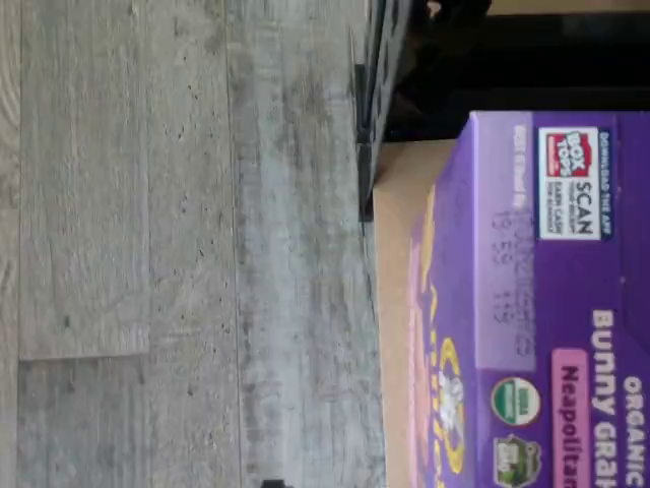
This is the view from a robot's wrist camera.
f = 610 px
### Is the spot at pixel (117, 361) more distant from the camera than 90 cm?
no

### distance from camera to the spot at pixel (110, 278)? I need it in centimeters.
40.6 cm

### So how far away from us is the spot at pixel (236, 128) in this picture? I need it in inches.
16.5 in

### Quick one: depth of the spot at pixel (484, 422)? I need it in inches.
5.1 in

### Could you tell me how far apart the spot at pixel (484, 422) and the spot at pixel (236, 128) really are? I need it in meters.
0.330 m

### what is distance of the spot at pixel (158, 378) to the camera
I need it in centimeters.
39.8 cm

